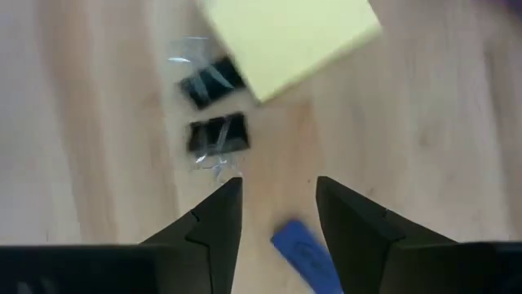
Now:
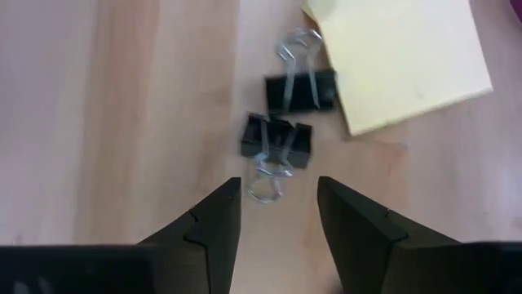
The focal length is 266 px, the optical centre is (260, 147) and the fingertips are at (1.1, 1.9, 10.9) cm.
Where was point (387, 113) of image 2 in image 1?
[285, 74]
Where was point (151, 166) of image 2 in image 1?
[119, 168]
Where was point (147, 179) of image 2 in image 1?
[120, 178]
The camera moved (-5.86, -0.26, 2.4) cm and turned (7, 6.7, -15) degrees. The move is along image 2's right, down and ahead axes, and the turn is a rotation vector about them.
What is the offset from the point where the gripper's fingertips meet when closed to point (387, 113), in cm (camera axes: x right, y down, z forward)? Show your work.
Same point in image 1: (285, 74)
Lens distortion: small
Without the rotation = (285, 74) rotated by (-7, -6.7, 15) degrees = (267, 113)
Disparity in x = 267 - 387 = -120 px
Pixels from centre = 267 - 260 = 7 px
Depth = (focal length × move right - pixels from centre × move ahead) / disparity = (266 × (-5.86) - 7 × 2.4) / (-120) = (-1558.76 - 16.8) / (-120) = -1575.56 / (-120) = 13.1 cm
Right of the camera = (x - centre x) × depth / focal length = (387 - 260) × 13.1 / 266 = 6.3 cm
Down from the camera = (y - centre y) × depth / focal length = (113 - 147) × 13.1 / 266 = -1.7 cm
Offset = (right, down, depth) - fingertips = (6.3, -1.7, 13.1) - (1.1, 1.9, 10.9) = (5.2, -3.6, 2.2) cm
Would closing now pinch that exact spot? no
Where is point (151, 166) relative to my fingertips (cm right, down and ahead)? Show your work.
Same point in image 1: (119, 168)
Lens distortion: small
Without the rotation = (119, 168) rotated by (-7, -6.7, 15) degrees = (70, 159)
Disparity in x = 70 - 151 = -81 px
Pixels from centre = 70 - 260 = -190 px
Depth = (focal length × move right - pixels from centre × move ahead) / disparity = (266 × (-5.86) - (-190) × 2.4) / (-81) = (-1558.76 - (-456)) / (-81) = -1102.76 / (-81) = 13.6 cm
Right of the camera = (x - centre x) × depth / focal length = (151 - 260) × 13.6 / 266 = -5.6 cm
Down from the camera = (y - centre y) × depth / focal length = (166 - 147) × 13.6 / 266 = 1.0 cm
Offset = (right, down, depth) - fingertips = (-5.6, 1.0, 13.6) - (1.1, 1.9, 10.9) = (-6.7, -0.9, 2.7) cm
Would closing now pinch that exact spot? no
